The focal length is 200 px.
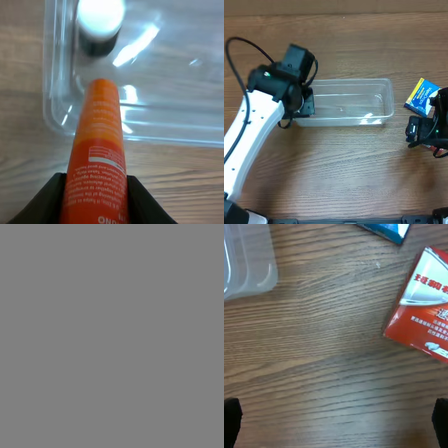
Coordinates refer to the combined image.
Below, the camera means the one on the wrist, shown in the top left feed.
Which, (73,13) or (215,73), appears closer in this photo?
(73,13)

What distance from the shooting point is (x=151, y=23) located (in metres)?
0.24

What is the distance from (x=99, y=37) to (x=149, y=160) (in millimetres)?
186

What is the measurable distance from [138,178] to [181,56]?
0.17 meters

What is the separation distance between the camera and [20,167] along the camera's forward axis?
26.3 cm

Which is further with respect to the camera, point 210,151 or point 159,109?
point 210,151

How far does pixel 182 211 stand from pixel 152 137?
130mm

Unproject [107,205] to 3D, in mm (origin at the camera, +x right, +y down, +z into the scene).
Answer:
(-2, 32, 70)

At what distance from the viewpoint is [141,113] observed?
264mm

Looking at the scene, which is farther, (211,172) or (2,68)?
(211,172)

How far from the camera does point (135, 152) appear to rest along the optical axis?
0.28 m

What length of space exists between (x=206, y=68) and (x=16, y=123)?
248mm

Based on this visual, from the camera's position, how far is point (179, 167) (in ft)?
0.95

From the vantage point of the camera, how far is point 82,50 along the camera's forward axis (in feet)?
0.78

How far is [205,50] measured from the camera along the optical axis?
25.3 centimetres

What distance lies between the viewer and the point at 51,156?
10.39 inches

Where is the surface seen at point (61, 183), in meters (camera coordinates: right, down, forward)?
(-0.022, 0.031, 0.086)
